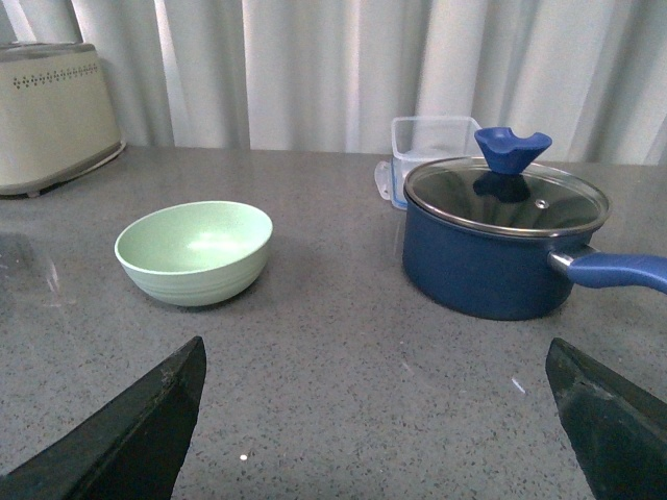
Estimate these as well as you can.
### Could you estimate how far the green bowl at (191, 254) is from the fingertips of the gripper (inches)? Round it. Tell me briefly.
The green bowl lies roughly 14 inches from the fingertips.

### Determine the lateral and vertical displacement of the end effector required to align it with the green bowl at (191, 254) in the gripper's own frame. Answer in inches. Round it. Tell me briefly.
The gripper should go 6 inches left and 6 inches down.

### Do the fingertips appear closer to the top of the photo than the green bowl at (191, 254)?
No.

